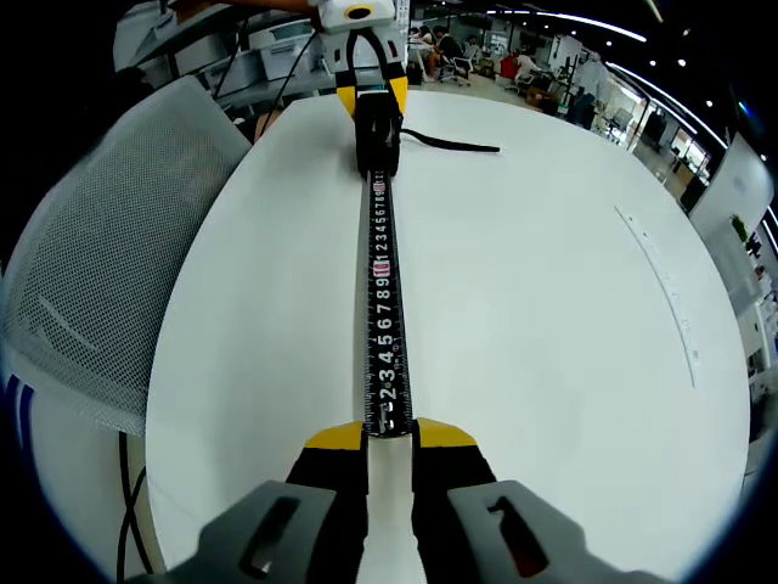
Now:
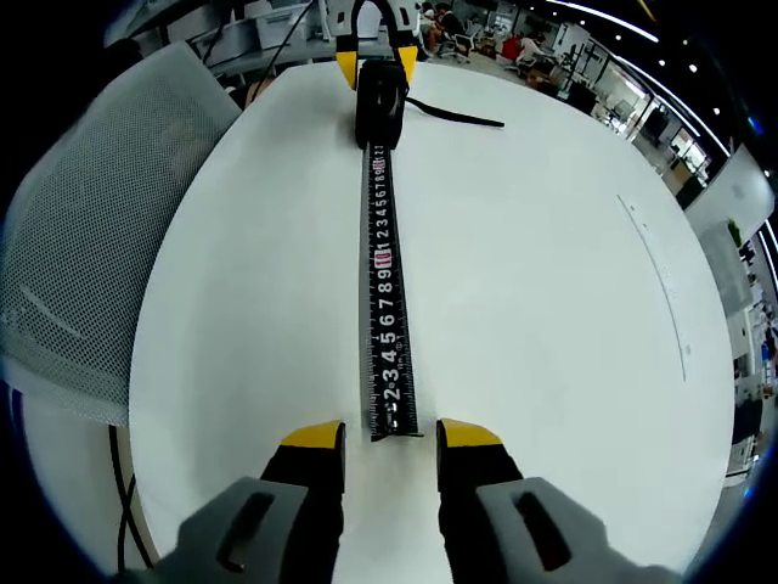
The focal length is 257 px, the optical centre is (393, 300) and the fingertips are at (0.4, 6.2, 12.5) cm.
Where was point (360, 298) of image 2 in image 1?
[358, 303]
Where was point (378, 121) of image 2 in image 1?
[376, 149]
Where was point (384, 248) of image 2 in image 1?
[383, 260]
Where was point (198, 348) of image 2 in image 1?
[216, 363]
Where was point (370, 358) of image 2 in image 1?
[366, 358]
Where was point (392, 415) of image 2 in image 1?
[387, 414]
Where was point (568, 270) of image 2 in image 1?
[565, 284]
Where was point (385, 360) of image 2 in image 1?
[382, 361]
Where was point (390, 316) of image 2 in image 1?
[388, 320]
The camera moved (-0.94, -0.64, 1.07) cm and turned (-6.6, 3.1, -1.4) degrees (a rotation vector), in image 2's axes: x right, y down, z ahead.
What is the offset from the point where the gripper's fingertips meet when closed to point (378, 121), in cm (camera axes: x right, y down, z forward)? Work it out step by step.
Same point in image 1: (376, 149)
Lens distortion: too large to triangulate
Estimated depth ≈ 19.0 cm
Right of the camera ≈ -1.3 cm
Down from the camera ≈ -16.1 cm
Offset = (right, down, depth) - fingertips = (-1.3, -16.1, 19.0) - (0.4, 6.2, 12.5) = (-1.7, -22.3, 6.5) cm
Would the fingertips close on that exact spot? no
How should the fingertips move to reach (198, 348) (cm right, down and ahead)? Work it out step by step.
Same point in image 1: (216, 363)
Lens distortion: too large to triangulate
Estimated depth ≈ 13.1 cm
Right of the camera ≈ -12.7 cm
Down from the camera ≈ 3.1 cm
Offset = (right, down, depth) - fingertips = (-12.7, 3.1, 13.1) - (0.4, 6.2, 12.5) = (-13.1, -3.1, 0.6) cm
Would the fingertips close on that exact spot? no
